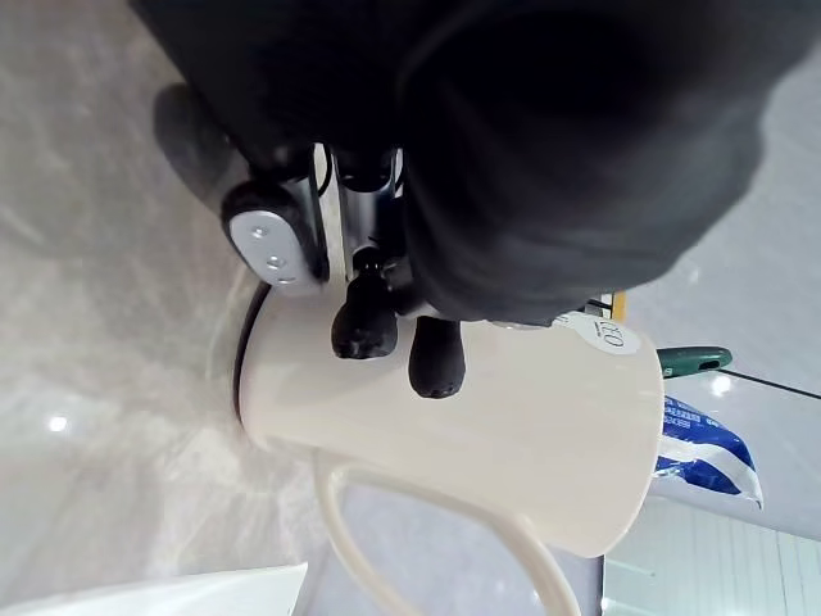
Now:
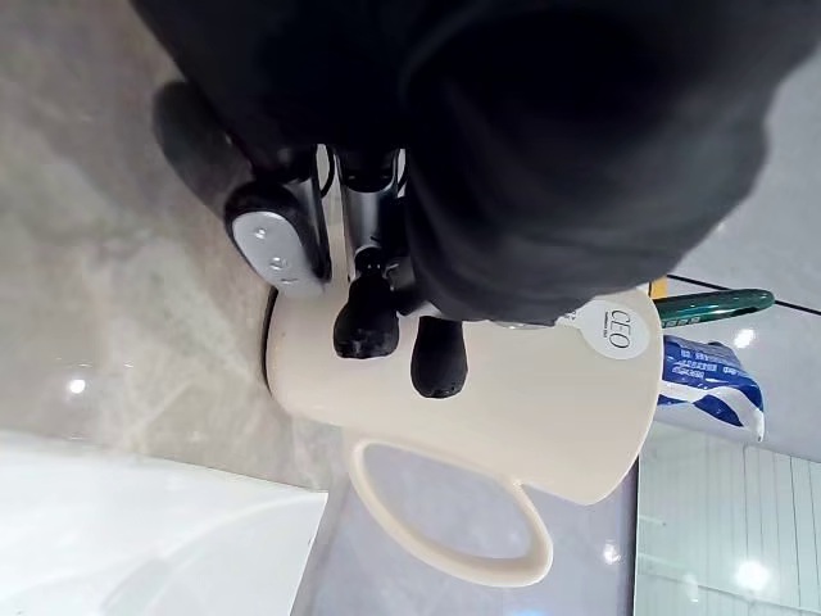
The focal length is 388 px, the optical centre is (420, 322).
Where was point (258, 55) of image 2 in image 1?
on the gripper
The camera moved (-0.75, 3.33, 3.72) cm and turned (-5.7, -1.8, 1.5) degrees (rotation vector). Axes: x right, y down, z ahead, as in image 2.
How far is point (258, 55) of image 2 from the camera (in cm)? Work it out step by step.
Match in image 1: it moves with the camera, so can't triangulate
Depth ≈ 6.1 cm
